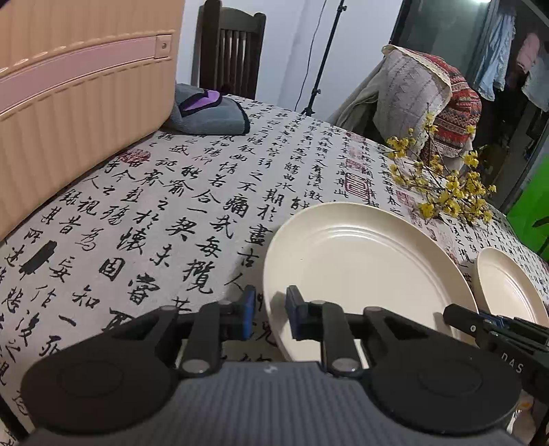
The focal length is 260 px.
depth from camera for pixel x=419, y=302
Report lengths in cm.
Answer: 19.3 cm.
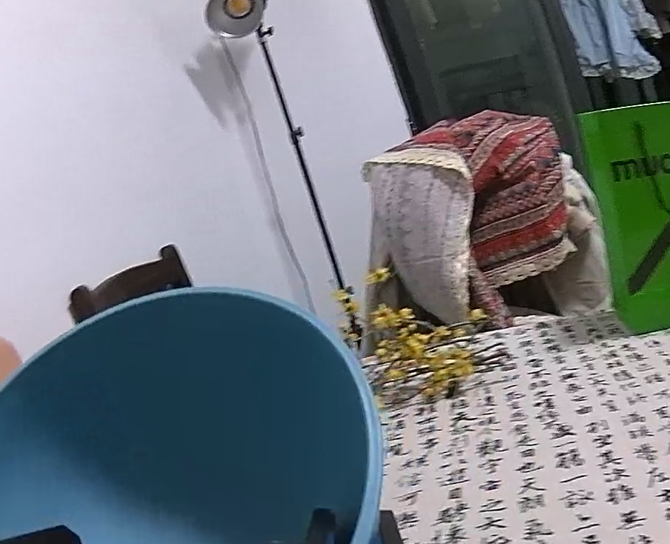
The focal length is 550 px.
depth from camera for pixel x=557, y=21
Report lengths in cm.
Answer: 190.0 cm.
